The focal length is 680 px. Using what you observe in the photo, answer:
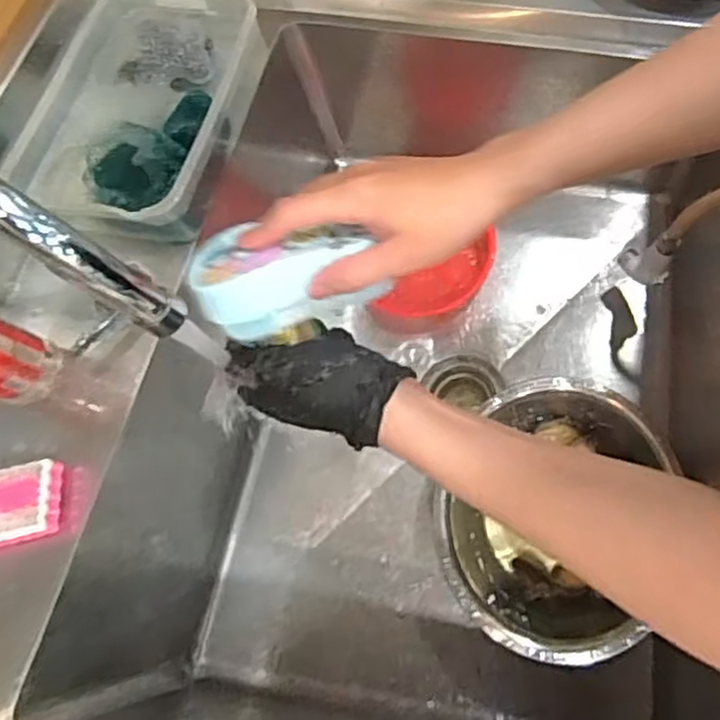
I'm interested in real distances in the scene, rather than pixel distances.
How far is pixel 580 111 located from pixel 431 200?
106 millimetres

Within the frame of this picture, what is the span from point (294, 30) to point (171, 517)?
1.719ft

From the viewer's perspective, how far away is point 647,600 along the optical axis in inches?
13.85

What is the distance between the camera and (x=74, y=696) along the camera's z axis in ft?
2.176

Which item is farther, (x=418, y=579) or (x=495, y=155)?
(x=418, y=579)

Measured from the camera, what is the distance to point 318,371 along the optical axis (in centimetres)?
43.1

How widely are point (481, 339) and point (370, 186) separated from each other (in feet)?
1.798

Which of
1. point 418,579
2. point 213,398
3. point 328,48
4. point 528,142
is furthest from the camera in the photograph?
point 418,579

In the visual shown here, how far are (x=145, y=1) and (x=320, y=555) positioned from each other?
0.645 m

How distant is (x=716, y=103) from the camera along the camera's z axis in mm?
352

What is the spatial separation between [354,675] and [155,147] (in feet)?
1.910

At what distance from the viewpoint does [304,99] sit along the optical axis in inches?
34.95

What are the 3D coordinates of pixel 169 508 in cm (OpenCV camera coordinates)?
(-17.3, 12.6, 76.1)

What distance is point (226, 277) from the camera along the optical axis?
1.399 ft

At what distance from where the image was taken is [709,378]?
0.876m

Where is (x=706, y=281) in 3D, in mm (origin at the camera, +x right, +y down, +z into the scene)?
(482, -106, 890)

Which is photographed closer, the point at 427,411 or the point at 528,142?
the point at 528,142

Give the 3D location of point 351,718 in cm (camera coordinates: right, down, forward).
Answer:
(0.4, 33.7, 80.7)

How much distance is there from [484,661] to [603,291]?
447 mm

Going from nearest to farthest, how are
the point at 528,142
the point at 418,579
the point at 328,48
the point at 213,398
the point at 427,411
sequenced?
1. the point at 528,142
2. the point at 427,411
3. the point at 213,398
4. the point at 328,48
5. the point at 418,579

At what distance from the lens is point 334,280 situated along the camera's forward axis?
0.415 metres

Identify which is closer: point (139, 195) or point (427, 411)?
point (427, 411)

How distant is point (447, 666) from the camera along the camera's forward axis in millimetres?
829
